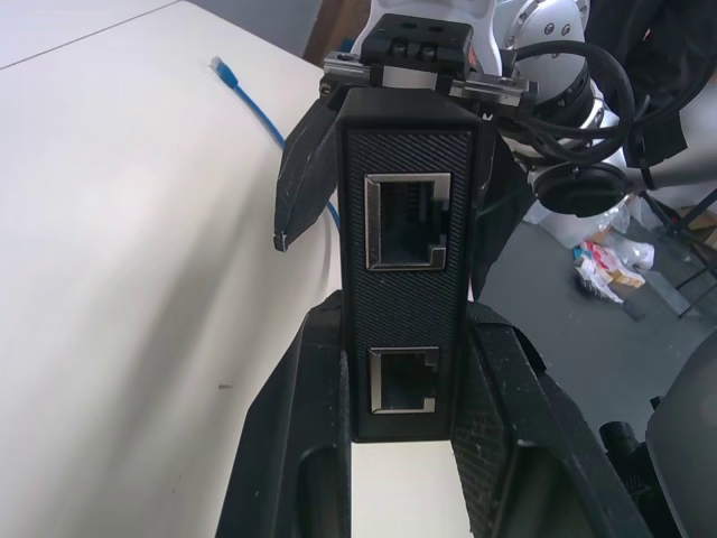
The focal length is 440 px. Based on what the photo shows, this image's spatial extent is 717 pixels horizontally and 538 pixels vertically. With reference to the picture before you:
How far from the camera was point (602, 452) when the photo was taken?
59mm

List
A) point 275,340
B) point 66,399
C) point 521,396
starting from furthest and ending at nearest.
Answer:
point 275,340
point 66,399
point 521,396

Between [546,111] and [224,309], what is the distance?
24.9cm

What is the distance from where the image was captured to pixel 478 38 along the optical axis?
20.1cm

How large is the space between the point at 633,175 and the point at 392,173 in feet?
1.01

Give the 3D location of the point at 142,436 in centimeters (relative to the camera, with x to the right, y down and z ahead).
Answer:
(-8.6, 6.6, 17.5)

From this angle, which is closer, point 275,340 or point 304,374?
point 304,374

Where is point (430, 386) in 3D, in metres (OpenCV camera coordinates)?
(0.012, 0.020, 0.076)

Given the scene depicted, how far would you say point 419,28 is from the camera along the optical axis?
0.594ft

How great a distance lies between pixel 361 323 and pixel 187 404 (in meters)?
0.15

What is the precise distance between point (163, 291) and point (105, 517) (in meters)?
0.11

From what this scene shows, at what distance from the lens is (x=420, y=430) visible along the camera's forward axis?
0.269 ft

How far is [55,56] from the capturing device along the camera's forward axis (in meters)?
0.33

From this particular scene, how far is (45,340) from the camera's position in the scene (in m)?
0.18

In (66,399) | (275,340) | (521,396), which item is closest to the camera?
(521,396)

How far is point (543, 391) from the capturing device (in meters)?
0.07

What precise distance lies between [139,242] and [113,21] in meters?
0.30

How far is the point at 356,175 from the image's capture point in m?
0.07

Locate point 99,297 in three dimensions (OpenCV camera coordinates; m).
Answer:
(-0.123, 0.012, 0.208)

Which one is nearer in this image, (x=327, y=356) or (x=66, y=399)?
(x=327, y=356)

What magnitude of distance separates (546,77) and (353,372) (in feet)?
0.89

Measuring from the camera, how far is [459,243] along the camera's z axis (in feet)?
0.23
